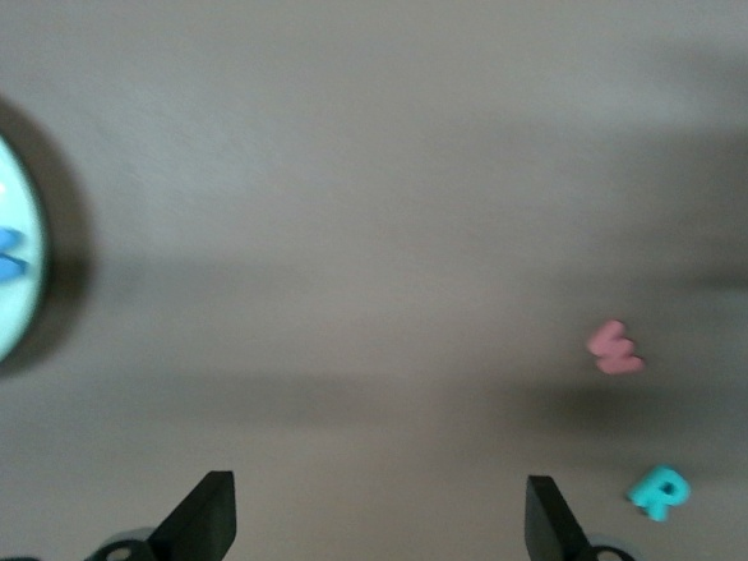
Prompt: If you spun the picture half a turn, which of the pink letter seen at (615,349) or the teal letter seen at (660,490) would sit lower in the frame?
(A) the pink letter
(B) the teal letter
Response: (A)

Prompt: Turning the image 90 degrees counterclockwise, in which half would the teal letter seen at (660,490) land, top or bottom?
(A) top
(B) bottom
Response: (A)

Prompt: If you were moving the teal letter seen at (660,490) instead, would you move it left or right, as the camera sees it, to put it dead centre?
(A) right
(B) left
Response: (B)

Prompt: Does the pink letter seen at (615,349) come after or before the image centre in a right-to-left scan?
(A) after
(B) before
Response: (B)

